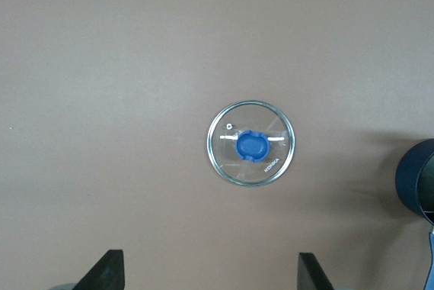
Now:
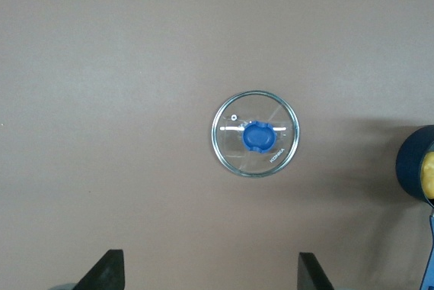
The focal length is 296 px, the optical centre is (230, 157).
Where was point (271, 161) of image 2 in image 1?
[265, 171]
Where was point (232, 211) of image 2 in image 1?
[226, 220]
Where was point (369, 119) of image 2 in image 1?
[367, 131]
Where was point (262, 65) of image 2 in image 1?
[259, 75]
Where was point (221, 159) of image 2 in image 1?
[216, 168]
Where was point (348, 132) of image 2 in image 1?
[345, 144]
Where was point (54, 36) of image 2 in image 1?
[61, 45]
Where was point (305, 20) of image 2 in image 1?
[303, 31]
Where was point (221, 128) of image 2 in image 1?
[218, 137]
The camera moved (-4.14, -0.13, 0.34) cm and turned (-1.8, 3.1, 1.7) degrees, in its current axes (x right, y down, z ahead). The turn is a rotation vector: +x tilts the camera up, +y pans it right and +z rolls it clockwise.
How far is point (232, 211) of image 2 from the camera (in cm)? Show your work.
Match in image 1: (226, 220)
Lens distortion: small
Corrected for the turn = (226, 220) rotated by (1.8, -3.1, -1.7) degrees = (212, 211)
Disparity in x = 212 - 232 = -20 px
Pixels from centre = 212 - 230 = -18 px
Depth = (focal length * move right - pixels from centre * move ahead) / disparity = (296 * (-4.14) - (-18) * 0.34) / (-20) = (-1225.44 - (-6.12)) / (-20) = -1219.32 / (-20) = 61.0 cm
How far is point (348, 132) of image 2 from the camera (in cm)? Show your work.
Match in image 1: (345, 144)
Lens distortion: small
Corrected for the turn = (345, 144) rotated by (1.8, -3.1, -1.7) degrees = (327, 132)
Disparity in x = 327 - 348 = -21 px
Pixels from centre = 327 - 230 = 97 px
Depth = (focal length * move right - pixels from centre * move ahead) / disparity = (296 * (-4.14) - 97 * 0.34) / (-21) = (-1225.44 - 32.98) / (-21) = -1258.42 / (-21) = 59.9 cm
